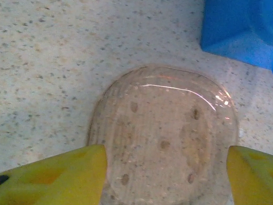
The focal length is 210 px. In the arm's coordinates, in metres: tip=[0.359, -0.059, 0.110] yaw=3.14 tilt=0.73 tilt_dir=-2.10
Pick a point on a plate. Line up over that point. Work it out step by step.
Plate: at (163, 139)
Spot straight below the gripper: (121, 133)
Gap right in the picture ≈ 0.041 m
Gap up in the picture ≈ -0.007 m
Picture right, in the arm's axes = (cos(yaw), sin(yaw)) = (cos(3.14), sin(3.14)) = (-1.000, 0.002)
Picture up, in the arm's axes = (-sin(yaw), cos(yaw)) = (-0.002, -1.000)
Move = gap right * picture right + gap up * picture up = 0.041 * (-1.000, 0.002) + (-0.007) * (-0.002, -1.000) = (-0.041, 0.007) m
Goal = tip + move = (0.359, -0.059) + (-0.041, 0.007) = (0.318, -0.052) m
Distance to move = sqrt((-0.041)^2 + 0.007^2) = 0.042 m
Lined up before the move (within 0.02 m)? 0.042 >= 0.02, so no
